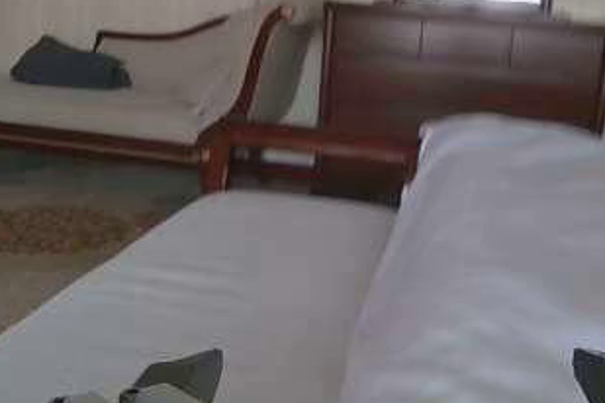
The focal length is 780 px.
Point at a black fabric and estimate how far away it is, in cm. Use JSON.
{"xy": [51, 61], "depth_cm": 340.2}
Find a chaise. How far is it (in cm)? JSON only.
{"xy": [230, 69], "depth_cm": 299.0}
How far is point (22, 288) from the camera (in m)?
2.153
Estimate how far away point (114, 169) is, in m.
3.558
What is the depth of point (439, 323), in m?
0.594
